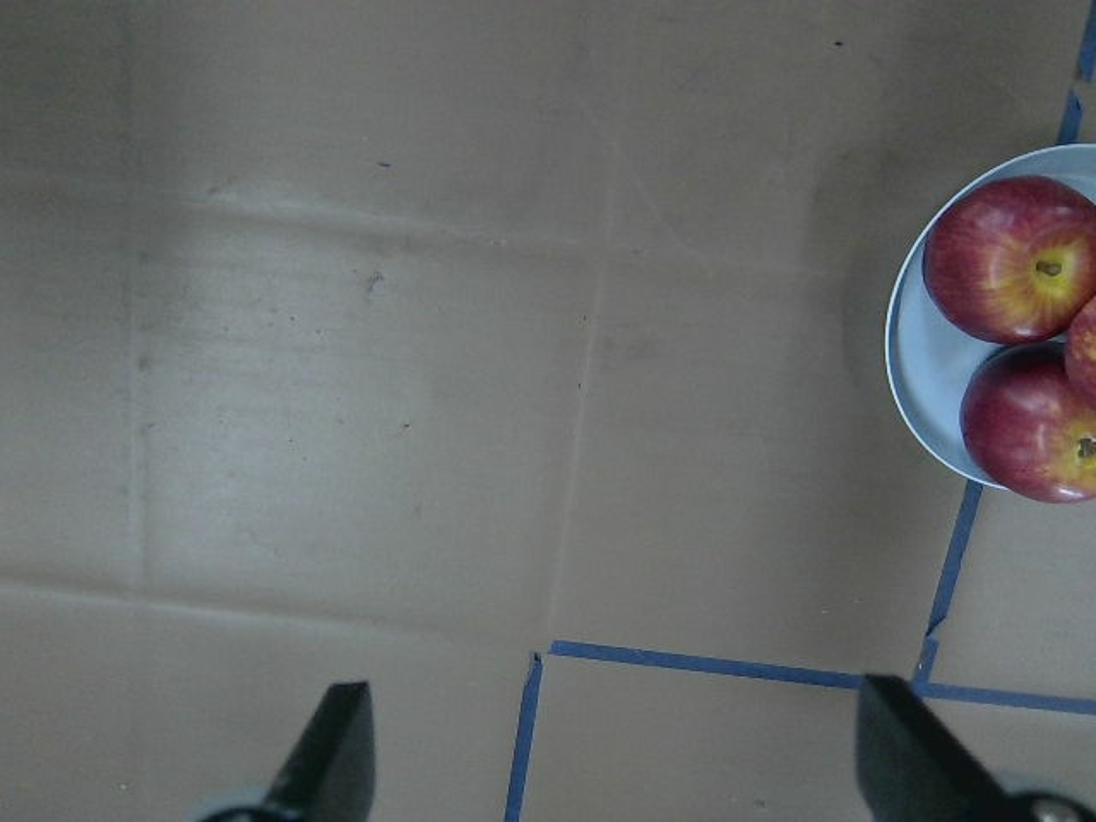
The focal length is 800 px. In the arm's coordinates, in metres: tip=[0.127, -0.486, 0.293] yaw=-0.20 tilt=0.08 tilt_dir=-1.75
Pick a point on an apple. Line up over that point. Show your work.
Apple: at (1011, 256)
Going straight down, the gripper lands at: (575, 422)
Offset right in the picture ≈ 0.196 m
Offset up in the picture ≈ 0.088 m
Picture right, in the arm's axes = (cos(yaw), sin(yaw)) = (cos(-0.20), sin(-0.20)) = (0.980, -0.199)
Picture up, in the arm's axes = (-sin(yaw), cos(yaw)) = (0.199, 0.980)
Move = offset right × picture right + offset up × picture up = 0.196 × (0.980, -0.199) + 0.088 × (0.199, 0.980) = (0.210, 0.047) m
Goal = tip + move = (0.127, -0.486) + (0.210, 0.047) = (0.337, -0.439) m
Distance to move = √(0.210² + 0.047²) = 0.215 m
Already lined up (within 0.02 m)? 0.215 ≥ 0.02, so no
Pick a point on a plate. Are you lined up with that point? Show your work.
Plate: at (934, 358)
Going straight down, the gripper lands at: (575, 422)
Offset right in the picture ≈ 0.197 m
Offset up in the picture ≈ 0.034 m
Picture right, in the arm's axes = (cos(yaw), sin(yaw)) = (cos(-0.20), sin(-0.20)) = (0.980, -0.199)
Picture up, in the arm's axes = (-sin(yaw), cos(yaw)) = (0.199, 0.980)
Move = offset right × picture right + offset up × picture up = 0.197 × (0.980, -0.199) + 0.034 × (0.199, 0.980) = (0.200, -0.006) m
Goal = tip + move = (0.127, -0.486) + (0.200, -0.006) = (0.327, -0.492) m
Distance to move = √(0.200² + (-0.006)²) = 0.200 m
Lined up (within 0.02 m)? 0.200 ≥ 0.02, so no
